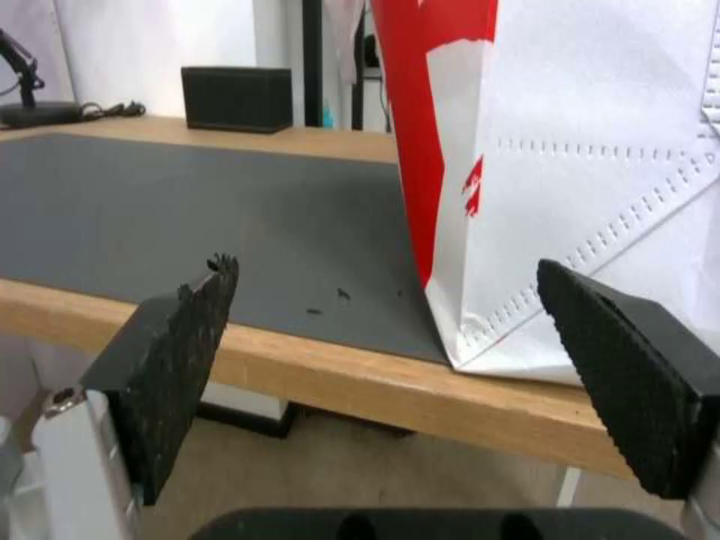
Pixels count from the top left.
Out of pixel <33, 493> and pixel <559, 492>, the one further from the camera is pixel <559, 492>.
For pixel <62, 246> versus pixel <627, 166>, the deeper object is pixel <62, 246>.
Looking through the camera, pixel <659, 69> is about 16.2 centimeters away.
Along the camera's viewing axis, pixel <241, 243> is 34.5 centimeters out.
The distance between the lens and pixel <331, 400> is 23.7 centimeters.
Pixel <559, 492> lies at a distance from pixel <627, 166> of about 94.9 centimeters.
The direct distance between pixel <241, 243> and pixel <331, 400> works out to 16.6 centimeters.
